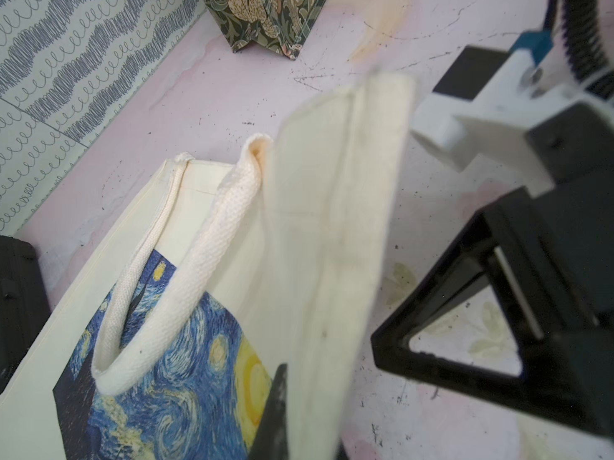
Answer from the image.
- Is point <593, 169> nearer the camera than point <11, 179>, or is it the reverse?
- Point <593, 169>
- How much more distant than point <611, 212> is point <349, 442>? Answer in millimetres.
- 148 mm
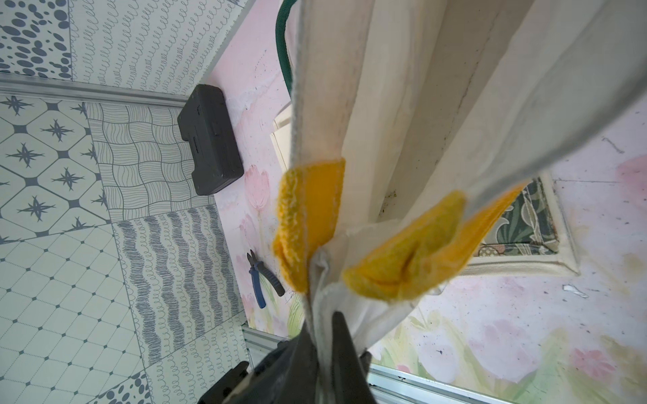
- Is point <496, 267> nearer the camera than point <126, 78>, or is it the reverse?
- Point <496, 267>
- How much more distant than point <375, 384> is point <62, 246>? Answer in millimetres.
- 93 mm
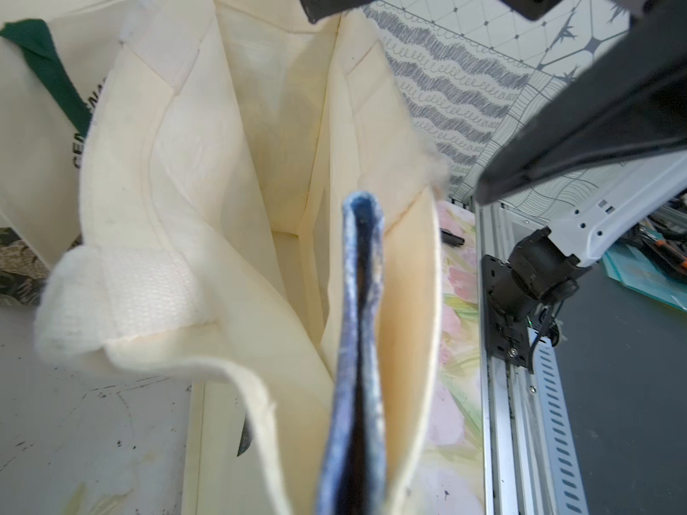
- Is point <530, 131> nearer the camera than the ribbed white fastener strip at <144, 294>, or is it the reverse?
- Point <530, 131>
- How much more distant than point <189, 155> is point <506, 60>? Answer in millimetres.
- 337 mm
